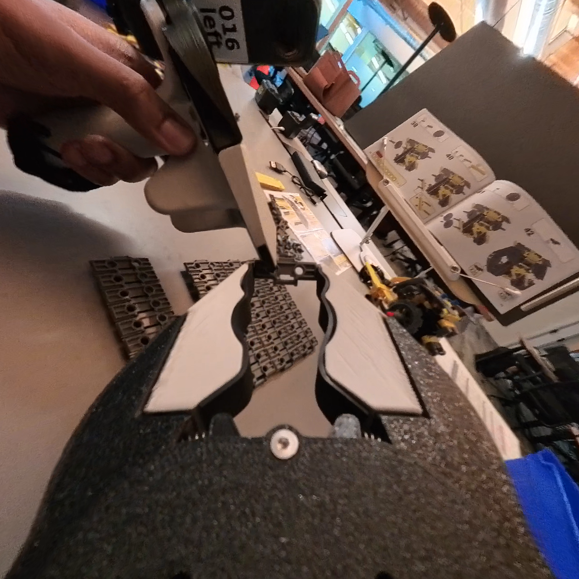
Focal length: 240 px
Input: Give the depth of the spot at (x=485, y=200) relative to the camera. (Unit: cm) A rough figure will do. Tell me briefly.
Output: Looks like 38 centimetres.
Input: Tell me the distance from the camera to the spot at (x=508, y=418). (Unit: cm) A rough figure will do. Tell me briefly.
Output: The camera is 336 centimetres from the spot at (x=508, y=418).
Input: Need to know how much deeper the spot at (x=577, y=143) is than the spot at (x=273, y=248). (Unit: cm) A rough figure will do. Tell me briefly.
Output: 22 centimetres more distance.
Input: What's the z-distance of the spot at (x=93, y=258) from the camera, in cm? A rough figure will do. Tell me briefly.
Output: It's 17 centimetres away.
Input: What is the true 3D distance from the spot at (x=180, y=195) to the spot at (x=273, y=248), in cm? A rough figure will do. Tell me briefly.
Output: Estimated: 6 centimetres.
